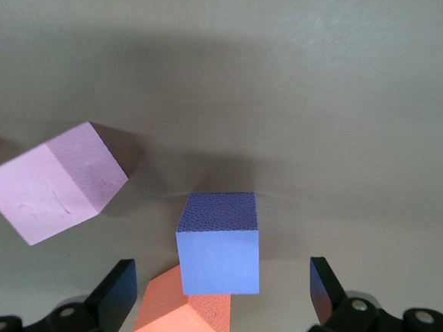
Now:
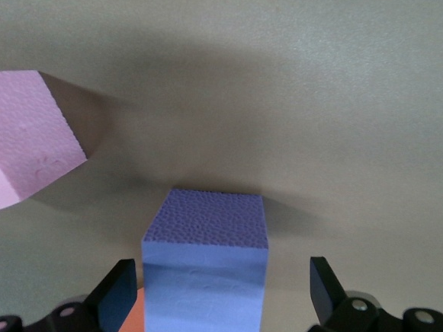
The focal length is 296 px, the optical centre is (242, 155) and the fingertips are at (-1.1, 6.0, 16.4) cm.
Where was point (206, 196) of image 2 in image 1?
[215, 197]
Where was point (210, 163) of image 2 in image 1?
[216, 173]
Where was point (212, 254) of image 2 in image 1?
[221, 237]
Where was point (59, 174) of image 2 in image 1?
[114, 193]
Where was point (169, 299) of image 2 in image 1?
[197, 269]
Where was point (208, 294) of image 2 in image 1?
[222, 263]
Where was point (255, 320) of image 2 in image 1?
[255, 278]
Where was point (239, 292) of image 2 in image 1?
[242, 261]
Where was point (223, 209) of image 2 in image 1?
[228, 206]
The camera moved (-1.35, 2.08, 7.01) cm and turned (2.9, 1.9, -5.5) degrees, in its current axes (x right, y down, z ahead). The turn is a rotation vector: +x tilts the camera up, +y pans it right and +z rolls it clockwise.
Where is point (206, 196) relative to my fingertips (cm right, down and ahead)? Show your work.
Match in image 1: (215, 197)
Lens distortion: small
Without the rotation = (215, 197) rotated by (-2.9, -1.9, 5.5) degrees = (200, 209)
Disparity in y = 209 - 196 = 13 px
Pixels from centre = 209 - 155 = 54 px
Depth = (focal length × move down - pixels from centre × move ahead) / disparity = (296 × 2.08 - 54 × 7.01) / 13 = (615.68 - 378.54) / 13 = 237.14 / 13 = 18.2 cm
Right of the camera = (x - centre x) × depth / focal length = (206 - 242) × 18.2 / 296 = -2.2 cm
Down from the camera = (y - centre y) × depth / focal length = (196 - 155) × 18.2 / 296 = 2.5 cm
Offset = (right, down, depth) - fingertips = (-2.2, 2.5, 18.2) - (-1.1, 6.0, 16.4) = (-1.1, -3.5, 1.8) cm
Between the fingers? no
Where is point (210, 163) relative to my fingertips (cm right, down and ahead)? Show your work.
Match in image 1: (216, 173)
Lens distortion: small
Without the rotation = (216, 173) rotated by (-2.9, -1.9, 5.5) degrees = (204, 185)
Disparity in y = 185 - 163 = 22 px
Pixels from centre = 185 - 155 = 30 px
Depth = (focal length × move down - pixels from centre × move ahead) / disparity = (296 × 2.08 - 30 × 7.01) / 22 = (615.68 - 210.3) / 22 = 405.38 / 22 = 18.4 cm
Right of the camera = (x - centre x) × depth / focal length = (210 - 242) × 18.4 / 296 = -2.0 cm
Down from the camera = (y - centre y) × depth / focal length = (163 - 155) × 18.4 / 296 = 0.5 cm
Offset = (right, down, depth) - fingertips = (-2.0, 0.5, 18.4) - (-1.1, 6.0, 16.4) = (-0.9, -5.5, 2.0) cm
Between the fingers? no
